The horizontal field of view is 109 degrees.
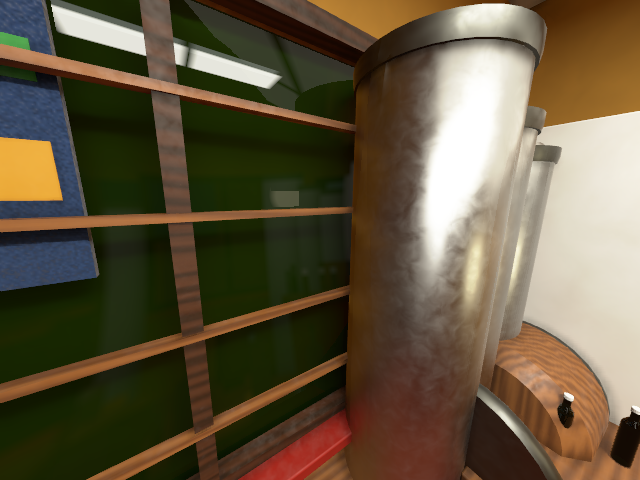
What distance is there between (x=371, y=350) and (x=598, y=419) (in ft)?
3.977

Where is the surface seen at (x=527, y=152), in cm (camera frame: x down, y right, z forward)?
(-35.5, 84.1, 92.4)

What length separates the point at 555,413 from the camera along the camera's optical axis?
41.61 inches

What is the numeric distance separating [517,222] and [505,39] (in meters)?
0.701

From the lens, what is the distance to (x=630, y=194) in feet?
3.536

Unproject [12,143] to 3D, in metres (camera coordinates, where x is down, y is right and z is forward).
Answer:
(-0.205, -0.652, 0.483)

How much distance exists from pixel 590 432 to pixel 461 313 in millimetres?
997

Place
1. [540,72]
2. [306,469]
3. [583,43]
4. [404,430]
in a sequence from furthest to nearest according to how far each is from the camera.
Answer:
[540,72] > [583,43] > [306,469] > [404,430]

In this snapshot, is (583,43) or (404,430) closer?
(404,430)

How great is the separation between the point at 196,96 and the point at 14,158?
0.405 m

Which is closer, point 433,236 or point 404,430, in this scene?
point 433,236

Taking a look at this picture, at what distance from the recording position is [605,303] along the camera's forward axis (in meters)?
1.176

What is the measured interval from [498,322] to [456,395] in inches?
17.96

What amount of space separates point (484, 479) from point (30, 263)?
1704 millimetres

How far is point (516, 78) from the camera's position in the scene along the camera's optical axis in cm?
65.1

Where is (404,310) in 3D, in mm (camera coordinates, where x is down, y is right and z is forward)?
(251, 301, 811)

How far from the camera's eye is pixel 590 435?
40.31 inches

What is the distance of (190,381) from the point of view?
740 millimetres

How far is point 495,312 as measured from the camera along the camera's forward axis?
105.8cm

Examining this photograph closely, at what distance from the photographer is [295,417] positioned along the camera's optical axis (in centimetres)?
114.1

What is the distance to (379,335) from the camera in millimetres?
886

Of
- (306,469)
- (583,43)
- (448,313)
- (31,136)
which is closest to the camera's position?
(31,136)

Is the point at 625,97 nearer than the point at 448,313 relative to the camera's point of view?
No
